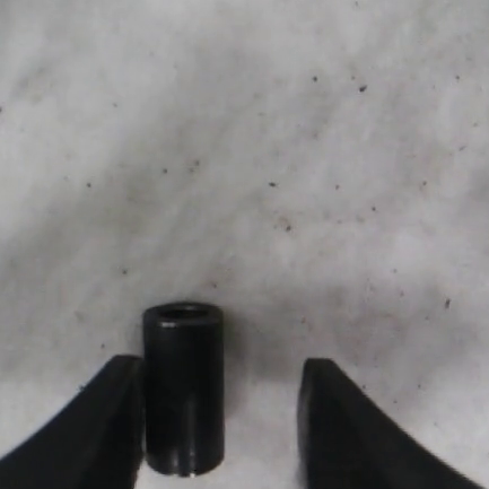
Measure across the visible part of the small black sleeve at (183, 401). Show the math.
Physical size ≈ 3.6 cm
Endpoints: (183, 302), (183, 477)
Apparent size = 477 - 302 = 175 px
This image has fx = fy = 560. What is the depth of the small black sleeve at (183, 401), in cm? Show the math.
Distance = focal length · physical size / apparent size = 560 · 3.6 / 175 = 11.5 cm
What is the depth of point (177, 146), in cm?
12.1
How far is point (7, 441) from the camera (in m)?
0.126
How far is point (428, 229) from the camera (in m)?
0.133
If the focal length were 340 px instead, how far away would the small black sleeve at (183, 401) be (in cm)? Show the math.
Distance = focal length · physical size / apparent size = 340 · 3.6 / 175 = 7.0 cm
